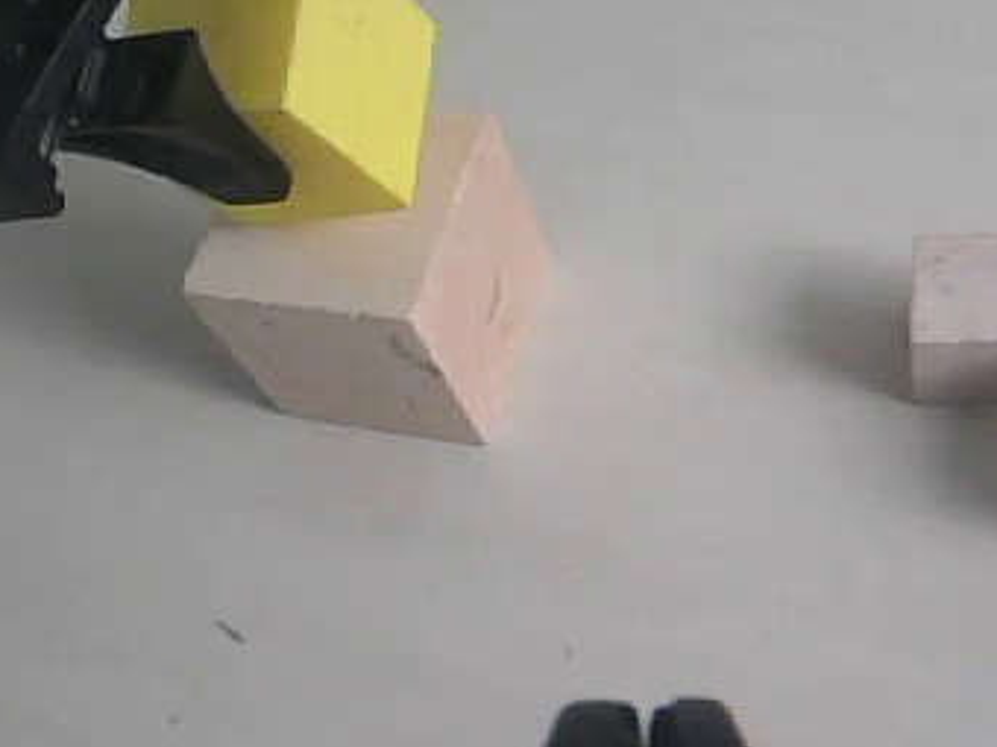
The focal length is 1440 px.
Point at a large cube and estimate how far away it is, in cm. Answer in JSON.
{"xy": [373, 303], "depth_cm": 42.8}
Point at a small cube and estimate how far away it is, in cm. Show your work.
Location: (977, 314)
Edge pixels: (977, 235), (977, 402)
Size in pixels = 402 − 235 = 167 px
True size ≈ 5.2 cm
Distance = focal length × true size ÷ size in pixels = 1440 × 5.2 ÷ 167 = 44.8 cm
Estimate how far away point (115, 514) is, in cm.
51.1
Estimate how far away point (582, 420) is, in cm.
49.0
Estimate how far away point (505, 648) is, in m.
0.455
